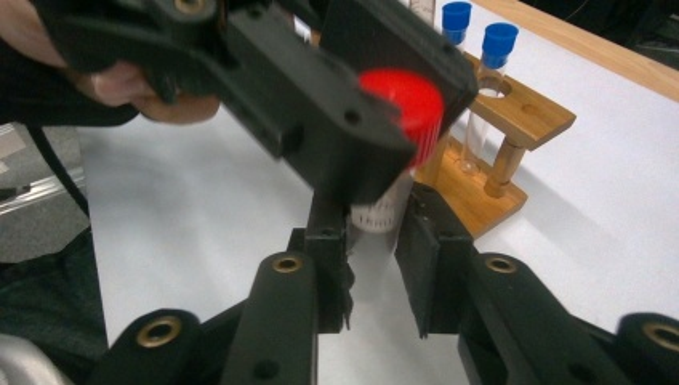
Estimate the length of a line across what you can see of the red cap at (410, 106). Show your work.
Physical size ≈ 2.0 cm
Opposite edges: (388, 70), (434, 145)
Size in pixels = sqrt((434 - 388)^2 + (145 - 70)^2) = 88 px
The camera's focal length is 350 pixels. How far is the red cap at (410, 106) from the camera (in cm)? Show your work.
Depth = focal length * physical size / size in pixels = 350 * 2.0 / 88 = 8.0 cm
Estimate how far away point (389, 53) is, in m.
0.08
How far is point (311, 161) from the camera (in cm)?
6.9
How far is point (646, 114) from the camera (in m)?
0.32
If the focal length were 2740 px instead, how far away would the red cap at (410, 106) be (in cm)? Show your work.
Depth = focal length * physical size / size in pixels = 2740 * 2.0 / 88 = 62.3 cm
